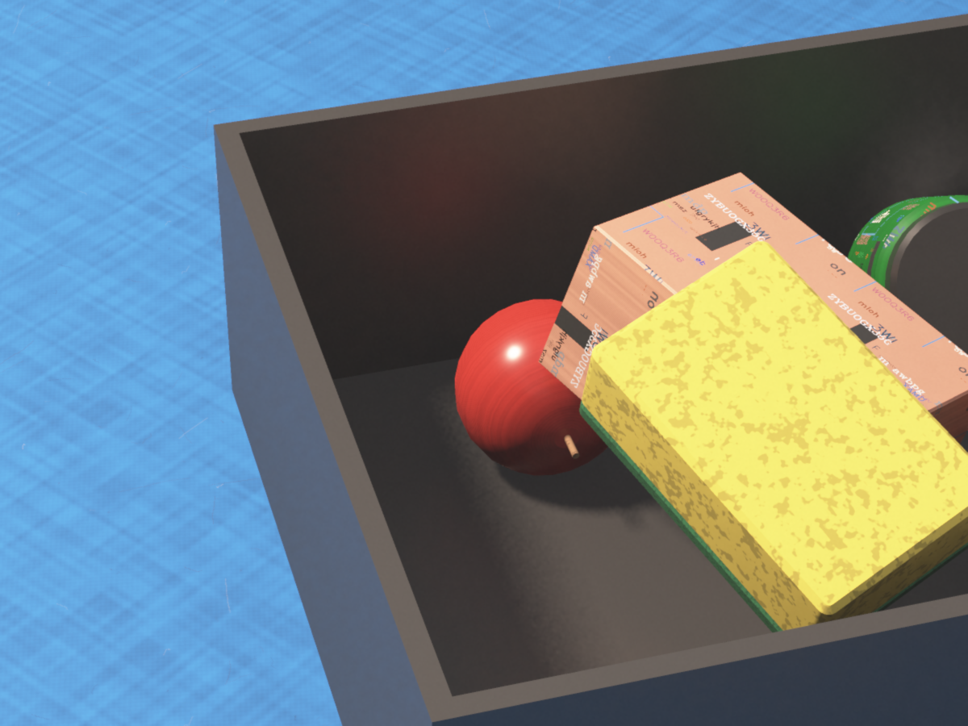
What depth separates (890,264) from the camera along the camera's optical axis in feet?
2.930

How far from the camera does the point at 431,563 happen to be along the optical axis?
2.977ft

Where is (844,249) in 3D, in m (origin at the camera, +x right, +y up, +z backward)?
(0.142, 0.045, -1.019)

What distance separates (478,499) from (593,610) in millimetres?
69

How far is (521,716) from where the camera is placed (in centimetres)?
69.5

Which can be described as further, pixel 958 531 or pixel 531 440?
pixel 531 440

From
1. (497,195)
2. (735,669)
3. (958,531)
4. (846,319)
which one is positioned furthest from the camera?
(497,195)

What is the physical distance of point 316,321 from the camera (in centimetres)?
96.9

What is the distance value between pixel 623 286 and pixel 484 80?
1.067ft

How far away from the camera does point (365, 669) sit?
2.570ft

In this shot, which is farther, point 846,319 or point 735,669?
point 846,319

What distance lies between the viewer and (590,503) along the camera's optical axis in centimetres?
93.3

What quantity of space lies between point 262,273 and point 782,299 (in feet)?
0.581

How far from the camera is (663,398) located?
76.7 cm

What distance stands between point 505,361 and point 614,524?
0.236 feet

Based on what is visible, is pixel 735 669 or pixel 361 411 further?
pixel 361 411

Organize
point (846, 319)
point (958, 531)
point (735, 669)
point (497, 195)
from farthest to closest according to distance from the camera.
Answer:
point (497, 195)
point (846, 319)
point (958, 531)
point (735, 669)

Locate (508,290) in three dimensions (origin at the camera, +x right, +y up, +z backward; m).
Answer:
(0.009, 0.027, -0.985)

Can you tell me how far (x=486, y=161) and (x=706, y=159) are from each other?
0.285ft

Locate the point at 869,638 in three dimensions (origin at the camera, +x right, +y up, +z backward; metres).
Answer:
(0.106, -0.076, -0.715)

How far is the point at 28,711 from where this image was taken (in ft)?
2.803

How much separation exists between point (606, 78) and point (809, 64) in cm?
8.0

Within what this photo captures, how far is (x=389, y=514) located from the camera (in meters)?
0.928
